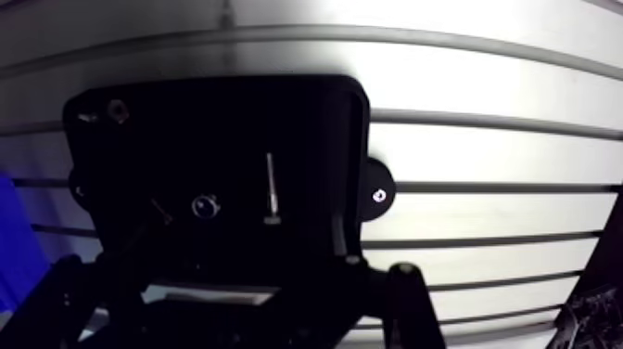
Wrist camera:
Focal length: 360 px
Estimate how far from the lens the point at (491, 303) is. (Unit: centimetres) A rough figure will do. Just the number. 29
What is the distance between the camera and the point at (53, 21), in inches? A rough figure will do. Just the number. 7
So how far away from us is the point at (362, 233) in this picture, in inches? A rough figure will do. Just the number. 10
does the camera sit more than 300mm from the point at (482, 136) No.
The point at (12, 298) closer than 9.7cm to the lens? No.
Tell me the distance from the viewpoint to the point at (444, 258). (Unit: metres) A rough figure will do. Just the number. 0.27
